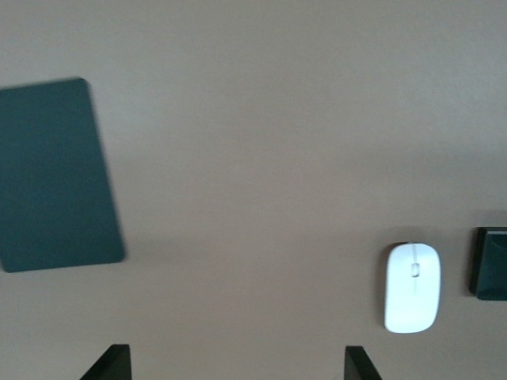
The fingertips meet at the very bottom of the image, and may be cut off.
how far left-right is the mouse at <412, 296> relative to the hand
7.1 inches right.

Approach-axis distance from fingertips to the mouse at <412, 296>, please.
9.4 inches.

